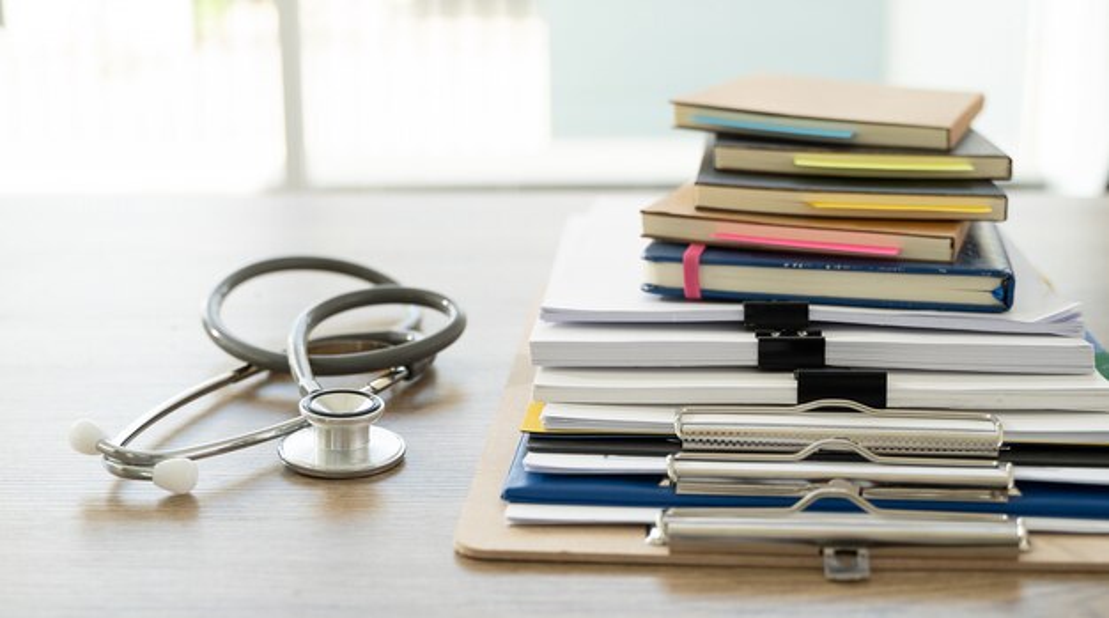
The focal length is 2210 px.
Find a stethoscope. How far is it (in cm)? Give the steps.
Position in the image: (321, 409)
Edge pixels: (105, 466), (463, 317)
Size in pixels = sqrt((463 - 105)^2 + (466 - 317)^2) = 388 px
Actual size ≈ 15.0 cm
Distance from the camera = focal length * actual size / size in pixels = 2210 * 15.0 / 388 = 85.4 cm
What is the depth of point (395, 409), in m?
0.923
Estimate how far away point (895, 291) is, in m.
0.849
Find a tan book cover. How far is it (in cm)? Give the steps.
Position in the image: (801, 231)
Edge pixels: (642, 213), (961, 245)
Size in pixels = sqrt((961 - 642)^2 + (245 - 213)^2) = 321 px
Actual size ≈ 12.4 cm
Distance from the camera = focal length * actual size / size in pixels = 2210 * 12.4 / 321 = 85.4 cm
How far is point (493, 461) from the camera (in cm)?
85.2
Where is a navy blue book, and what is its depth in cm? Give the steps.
Position in the image: (838, 278)
Edge pixels: (643, 275), (1012, 278)
Size in pixels = sqrt((1012 - 643)^2 + (278 - 275)^2) = 369 px
Actual size ≈ 14.2 cm
Distance from the camera = focal length * actual size / size in pixels = 2210 * 14.2 / 369 = 85.0 cm
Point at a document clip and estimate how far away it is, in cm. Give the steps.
Position in the image: (835, 530)
Edge pixels: (651, 530), (1026, 533)
Size in pixels = sqrt((1026 - 651)^2 + (533 - 530)^2) = 375 px
Actual size ≈ 12.9 cm
Distance from the camera = focal length * actual size / size in pixels = 2210 * 12.9 / 375 = 76.0 cm
